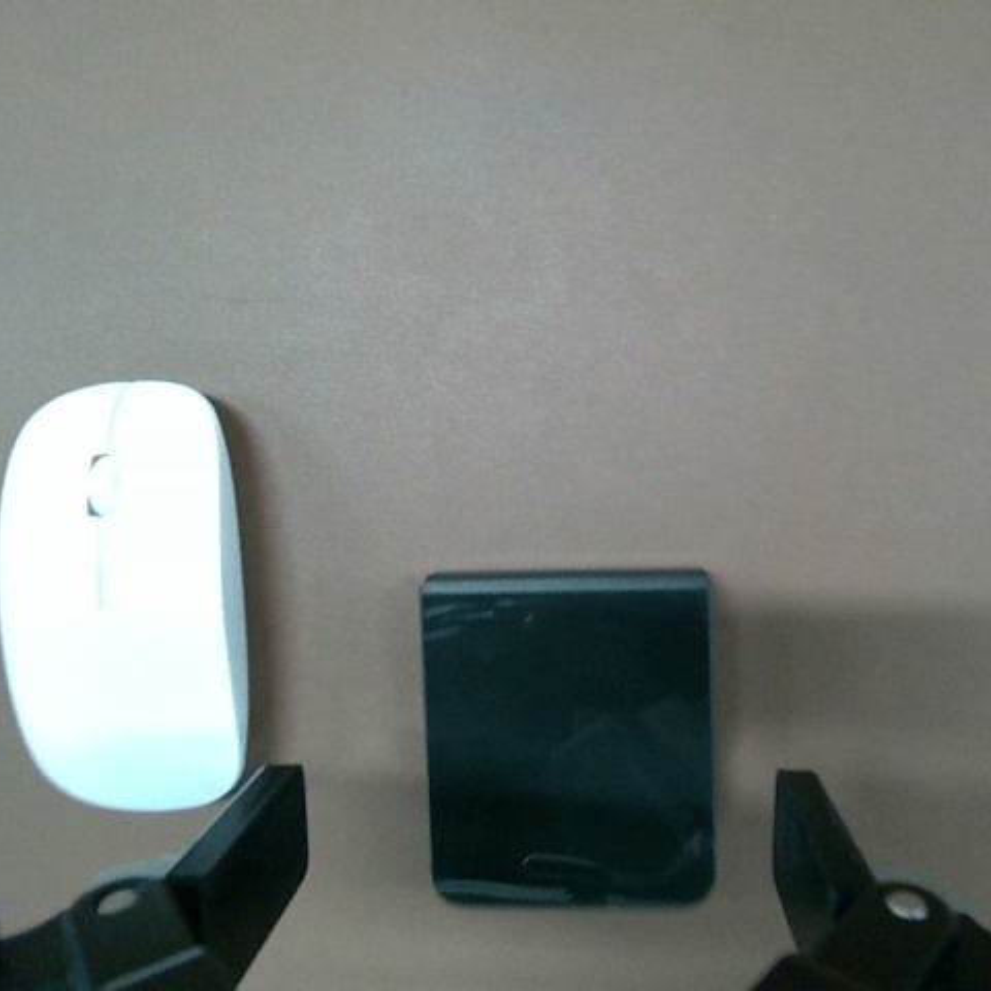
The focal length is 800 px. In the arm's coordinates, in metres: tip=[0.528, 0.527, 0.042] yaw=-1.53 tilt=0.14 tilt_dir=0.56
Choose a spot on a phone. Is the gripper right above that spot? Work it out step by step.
Phone: at (570, 736)
Going straight down, the gripper lands at: (564, 742)
Offset right in the picture: about 0.002 m
Offset up in the picture: about 0.001 m
Picture right, in the arm's axes = (cos(yaw), sin(yaw)) = (cos(-1.53), sin(-1.53)) = (0.041, -0.999)
Picture up, in the arm's axes = (-sin(yaw), cos(yaw)) = (0.999, 0.041)
Move = offset right * picture right + offset up * picture up = 0.002 * (0.041, -0.999) + 0.001 * (0.999, 0.041) = (0.001, -0.002) m
Target = tip + move = (0.528, 0.527) + (0.001, -0.002) = (0.529, 0.525) m
Distance to move = sqrt(0.001^2 + (-0.002)^2) = 0.002 m
Lined up (within 0.02 m)? 0.002 < 0.02, so yes
